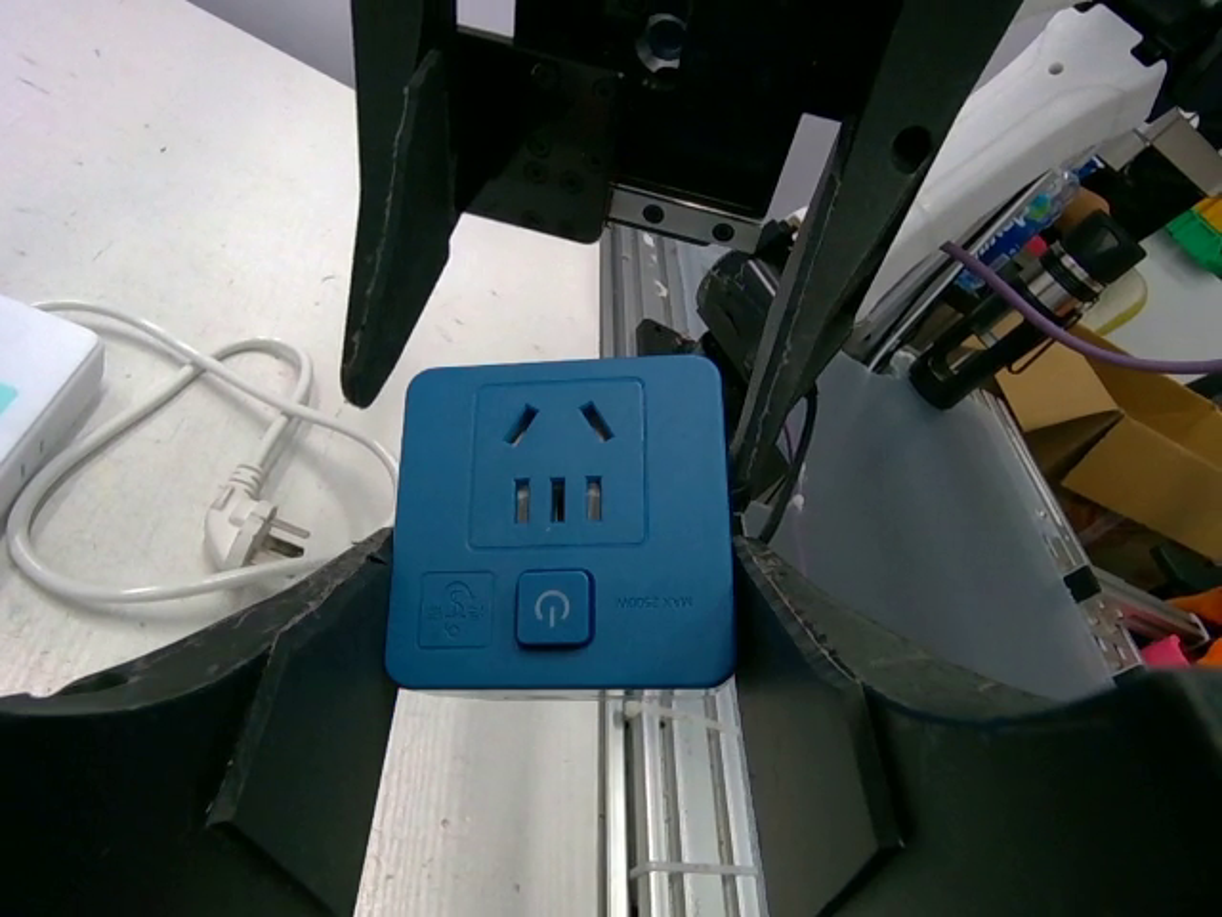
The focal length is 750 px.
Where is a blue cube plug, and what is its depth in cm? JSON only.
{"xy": [562, 526], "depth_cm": 12.8}
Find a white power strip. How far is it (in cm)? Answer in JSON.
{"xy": [52, 362], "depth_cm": 28.8}
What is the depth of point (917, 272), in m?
0.760
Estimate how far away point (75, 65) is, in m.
0.445
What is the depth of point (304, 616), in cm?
9.9
